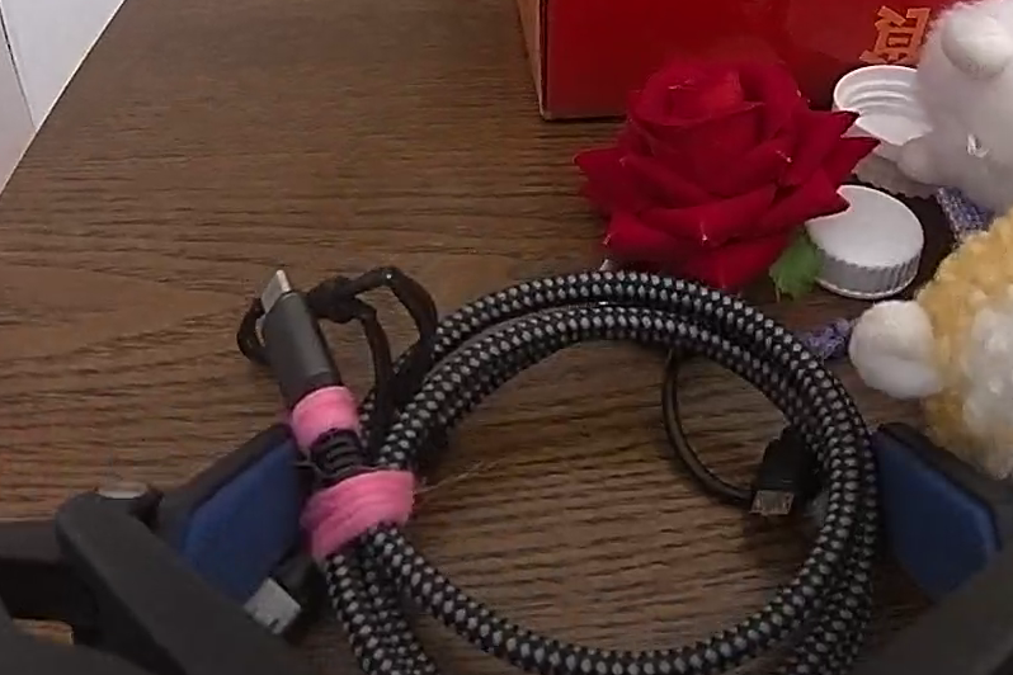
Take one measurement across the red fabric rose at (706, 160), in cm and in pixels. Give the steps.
Physical size ≈ 4.4 cm
Edges: (634, 94), (790, 237)
Apparent size = √((790 - 634)² + (237 - 94)²) = 212 px
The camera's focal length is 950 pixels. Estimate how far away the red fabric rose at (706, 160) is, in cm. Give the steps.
Distance = focal length × physical size / apparent size = 950 × 4.4 / 212 = 19.7 cm
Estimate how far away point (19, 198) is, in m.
0.22
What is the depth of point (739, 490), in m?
0.16
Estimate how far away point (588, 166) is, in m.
0.21
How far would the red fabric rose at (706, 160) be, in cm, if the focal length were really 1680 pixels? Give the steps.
Distance = focal length × physical size / apparent size = 1680 × 4.4 / 212 = 34.9 cm
